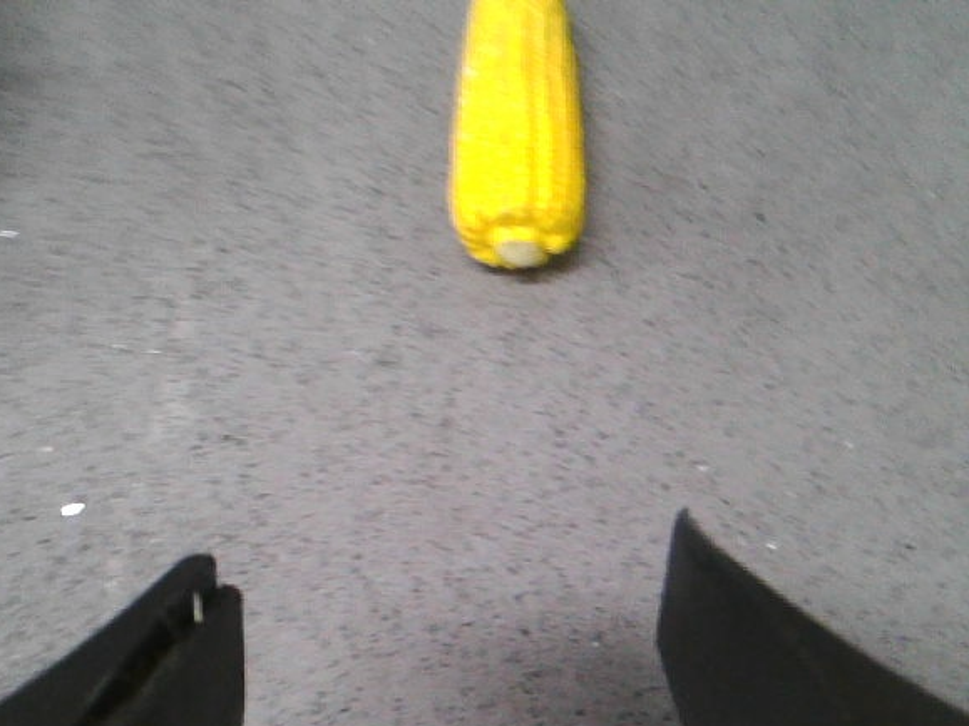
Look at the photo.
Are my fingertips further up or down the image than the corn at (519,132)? The fingertips are further down in the image.
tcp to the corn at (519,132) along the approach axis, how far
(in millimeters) 230 mm.
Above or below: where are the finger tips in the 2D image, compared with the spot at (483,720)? The finger tips appear above the spot at (483,720) in the 2D image.
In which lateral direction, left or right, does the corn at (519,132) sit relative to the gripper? Pretty sure it's right.
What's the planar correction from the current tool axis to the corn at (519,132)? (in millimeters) It's 29 mm right and 49 mm up in the gripper's frame.
